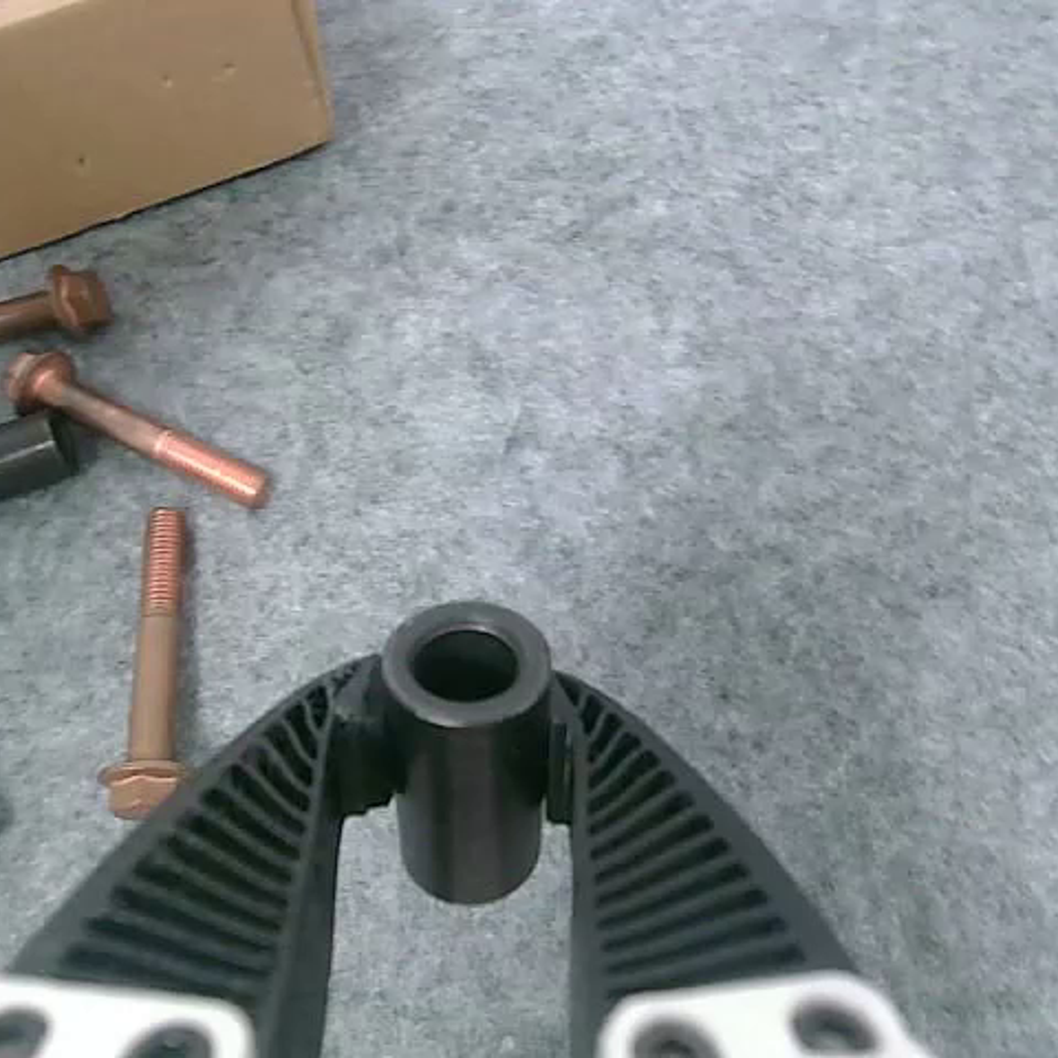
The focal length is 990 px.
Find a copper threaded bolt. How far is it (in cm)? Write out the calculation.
Pixel: (40, 380)
Edge pixels: (10, 368), (268, 477)
Apparent size = sqrt((268 - 10)^2 + (477 - 368)^2) = 280 px
Real size: about 7.1 cm
Depth = focal length * real size / apparent size = 990 * 7.1 / 280 = 25.1 cm
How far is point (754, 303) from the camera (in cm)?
27.1
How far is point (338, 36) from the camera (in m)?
0.317
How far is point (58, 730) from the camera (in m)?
0.234
